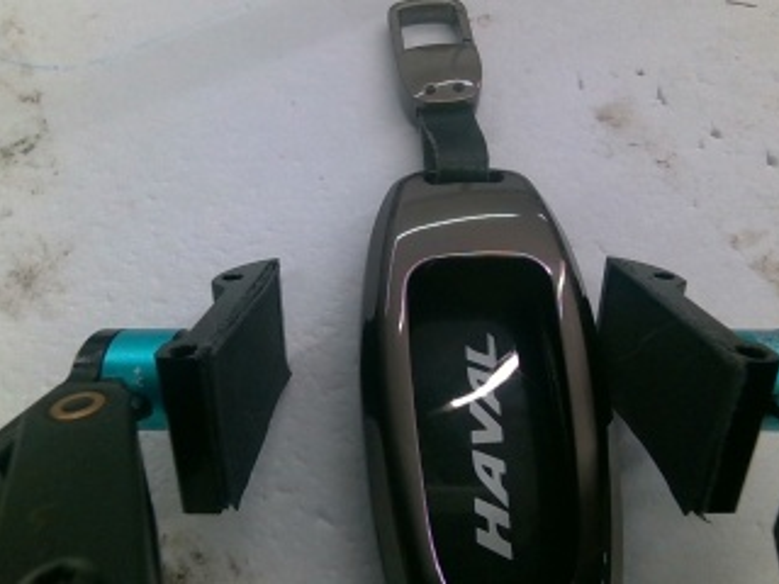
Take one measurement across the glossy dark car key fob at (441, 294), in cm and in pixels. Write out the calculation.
True size ≈ 3.5 cm
Edges: (366, 298), (580, 288)
Size in the image = √((580 − 366)² + (298 − 288)²) = 214 px
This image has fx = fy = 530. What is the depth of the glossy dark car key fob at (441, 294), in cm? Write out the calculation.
Depth = focal length × true size / size in the image = 530 × 3.5 / 214 = 8.7 cm
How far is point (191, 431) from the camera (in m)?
0.067
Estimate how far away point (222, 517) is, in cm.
9.4
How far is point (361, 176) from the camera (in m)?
0.125
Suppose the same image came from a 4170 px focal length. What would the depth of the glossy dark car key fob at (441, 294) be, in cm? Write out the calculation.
Depth = focal length × true size / size in the image = 4170 × 3.5 / 214 = 68.2 cm
